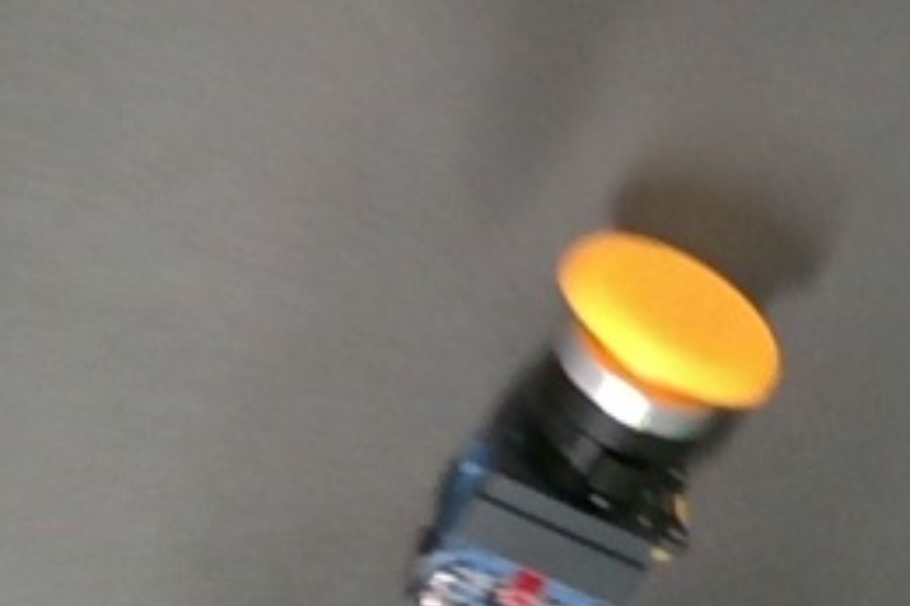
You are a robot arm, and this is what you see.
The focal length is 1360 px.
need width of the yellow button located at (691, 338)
40 millimetres
